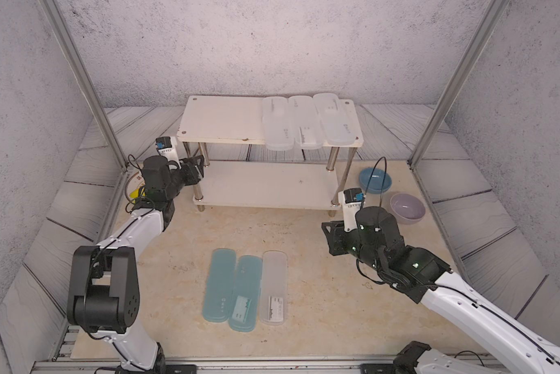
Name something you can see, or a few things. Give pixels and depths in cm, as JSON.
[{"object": "teal pencil case", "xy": [218, 291], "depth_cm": 89.0}, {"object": "blue ceramic bowl", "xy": [373, 180], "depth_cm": 115.7}, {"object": "white two-tier shelf", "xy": [231, 160], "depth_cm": 127.5}, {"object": "purple ceramic bowl", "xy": [405, 208], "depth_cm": 105.3}]
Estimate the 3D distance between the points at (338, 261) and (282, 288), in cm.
20.1
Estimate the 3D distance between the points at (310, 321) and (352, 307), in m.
0.128
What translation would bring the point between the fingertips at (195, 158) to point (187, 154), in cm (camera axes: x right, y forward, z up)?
-1.8, -3.5, 1.0
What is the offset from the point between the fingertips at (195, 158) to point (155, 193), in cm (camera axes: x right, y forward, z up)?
-5.8, -19.4, -9.6
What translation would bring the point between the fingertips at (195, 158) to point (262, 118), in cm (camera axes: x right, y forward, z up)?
19.5, -6.2, 10.5
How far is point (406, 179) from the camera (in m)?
1.188
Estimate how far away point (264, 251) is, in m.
0.976
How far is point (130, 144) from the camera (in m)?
1.209
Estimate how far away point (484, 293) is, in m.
0.908
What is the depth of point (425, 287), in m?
0.493
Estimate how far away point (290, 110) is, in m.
0.873
